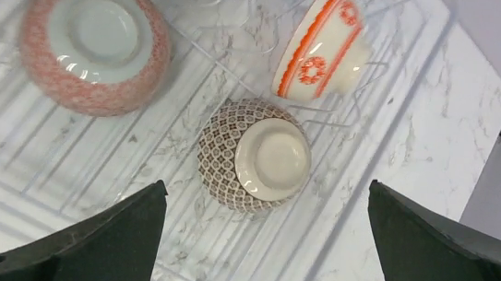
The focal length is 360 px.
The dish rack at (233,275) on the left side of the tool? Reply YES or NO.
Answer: YES
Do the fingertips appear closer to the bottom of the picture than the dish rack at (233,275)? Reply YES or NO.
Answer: NO
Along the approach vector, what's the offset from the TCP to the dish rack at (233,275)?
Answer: ~0.063 m
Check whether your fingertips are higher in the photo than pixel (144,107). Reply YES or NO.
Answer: NO
